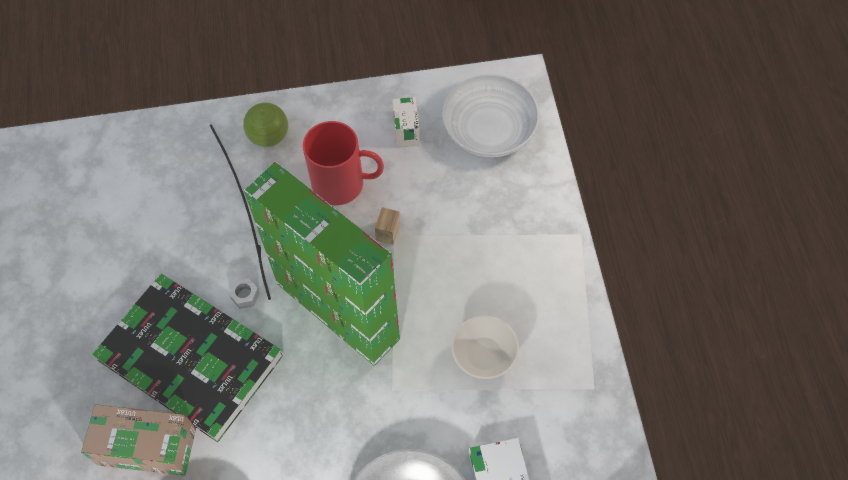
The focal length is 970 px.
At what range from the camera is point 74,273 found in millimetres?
1501

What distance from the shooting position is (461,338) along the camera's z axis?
1.425 m

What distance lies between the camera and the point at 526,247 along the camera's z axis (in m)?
1.511

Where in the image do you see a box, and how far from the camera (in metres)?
[406, 122], 1.558 metres

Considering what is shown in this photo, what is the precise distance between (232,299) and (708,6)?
1.692 meters

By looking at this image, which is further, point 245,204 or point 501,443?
point 245,204

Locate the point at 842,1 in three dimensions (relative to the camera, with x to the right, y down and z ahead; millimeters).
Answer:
(1118, -637, 2586)

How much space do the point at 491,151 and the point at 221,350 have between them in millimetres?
536

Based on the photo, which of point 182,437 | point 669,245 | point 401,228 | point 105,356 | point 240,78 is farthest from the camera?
point 240,78

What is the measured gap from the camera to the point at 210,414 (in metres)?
1.368

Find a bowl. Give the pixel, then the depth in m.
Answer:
(490,115), 1.621 m

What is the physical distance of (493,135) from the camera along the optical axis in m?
1.602

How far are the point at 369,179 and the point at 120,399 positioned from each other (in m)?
0.502

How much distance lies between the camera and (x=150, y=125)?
5.333ft

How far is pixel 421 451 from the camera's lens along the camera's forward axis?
1328 mm

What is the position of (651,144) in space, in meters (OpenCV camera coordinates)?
(0.561, -0.236, 2.388)

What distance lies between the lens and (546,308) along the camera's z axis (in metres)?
1.463

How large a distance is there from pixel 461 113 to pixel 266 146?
32.7 centimetres

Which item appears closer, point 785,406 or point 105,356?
point 105,356
